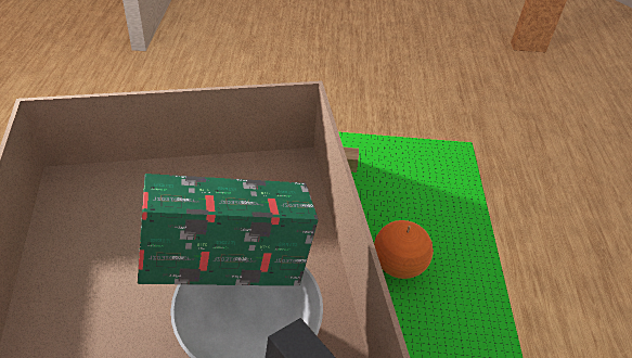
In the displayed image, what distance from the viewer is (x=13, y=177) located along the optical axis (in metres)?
0.655

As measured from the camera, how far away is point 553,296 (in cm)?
158.7

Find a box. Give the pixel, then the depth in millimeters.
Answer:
(224, 231), 523 millimeters

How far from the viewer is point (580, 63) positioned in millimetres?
2440

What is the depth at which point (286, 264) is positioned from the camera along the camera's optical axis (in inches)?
22.21

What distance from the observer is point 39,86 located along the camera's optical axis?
2.094 m

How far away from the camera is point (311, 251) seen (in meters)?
0.706

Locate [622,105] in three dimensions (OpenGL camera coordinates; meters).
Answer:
(1.186, 0.285, -2.240)

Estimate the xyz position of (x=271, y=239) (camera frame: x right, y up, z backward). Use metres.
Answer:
(-0.043, -0.058, -0.541)

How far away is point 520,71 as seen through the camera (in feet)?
7.778

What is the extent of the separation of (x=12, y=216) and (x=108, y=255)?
0.395 feet

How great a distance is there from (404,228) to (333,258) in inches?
3.89

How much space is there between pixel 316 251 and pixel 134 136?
299 millimetres

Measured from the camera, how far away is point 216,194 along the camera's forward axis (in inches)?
21.06

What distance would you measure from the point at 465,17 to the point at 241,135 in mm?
2149
